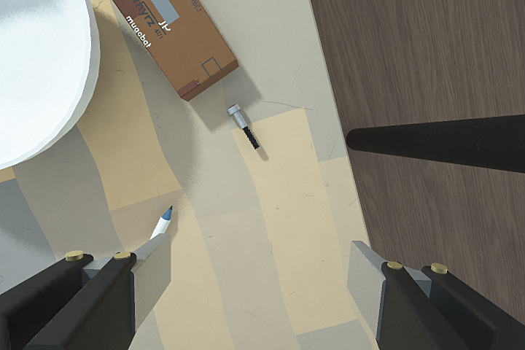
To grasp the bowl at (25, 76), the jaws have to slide left.
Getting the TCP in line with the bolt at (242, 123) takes 0.016 meters to the left and 0.065 meters up.
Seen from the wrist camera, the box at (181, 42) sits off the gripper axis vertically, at 0.120 meters up.
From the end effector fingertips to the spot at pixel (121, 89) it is 0.179 meters.
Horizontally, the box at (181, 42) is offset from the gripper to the left.
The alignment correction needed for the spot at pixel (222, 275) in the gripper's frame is 0.037 meters to the left and 0.067 meters down.
